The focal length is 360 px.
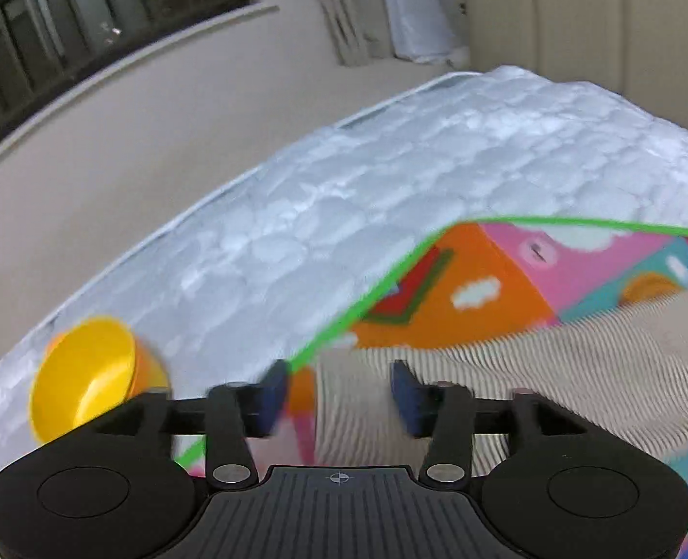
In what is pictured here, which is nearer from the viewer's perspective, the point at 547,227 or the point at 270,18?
the point at 547,227

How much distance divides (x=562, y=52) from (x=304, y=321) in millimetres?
676

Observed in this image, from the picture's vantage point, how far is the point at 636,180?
0.995 ft

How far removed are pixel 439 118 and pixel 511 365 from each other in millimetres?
384

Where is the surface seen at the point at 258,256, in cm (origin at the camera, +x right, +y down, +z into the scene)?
(-8.1, -2.2, 34.1)

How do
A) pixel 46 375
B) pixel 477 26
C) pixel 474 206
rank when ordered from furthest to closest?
pixel 477 26
pixel 474 206
pixel 46 375

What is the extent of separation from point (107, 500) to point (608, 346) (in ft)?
0.831

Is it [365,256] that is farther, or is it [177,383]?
[365,256]

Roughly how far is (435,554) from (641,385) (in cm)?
20.7

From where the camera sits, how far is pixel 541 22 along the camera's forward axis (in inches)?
19.27

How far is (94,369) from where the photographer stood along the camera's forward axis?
262mm

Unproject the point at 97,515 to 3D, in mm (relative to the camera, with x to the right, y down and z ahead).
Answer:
(-40, 39, 40)

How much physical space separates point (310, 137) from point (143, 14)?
103.2 cm

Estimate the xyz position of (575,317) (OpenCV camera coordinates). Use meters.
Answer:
(0.159, 0.026, 0.213)

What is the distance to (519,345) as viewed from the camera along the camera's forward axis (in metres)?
0.210

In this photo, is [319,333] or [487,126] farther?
[487,126]

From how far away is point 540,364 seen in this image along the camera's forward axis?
0.650ft

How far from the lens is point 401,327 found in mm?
243

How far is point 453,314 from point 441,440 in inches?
6.97

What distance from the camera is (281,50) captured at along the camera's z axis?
1.159m

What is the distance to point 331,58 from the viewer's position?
1268 mm

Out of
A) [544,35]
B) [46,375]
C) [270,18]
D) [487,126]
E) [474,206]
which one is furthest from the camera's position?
[270,18]

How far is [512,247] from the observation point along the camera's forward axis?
26.7 centimetres
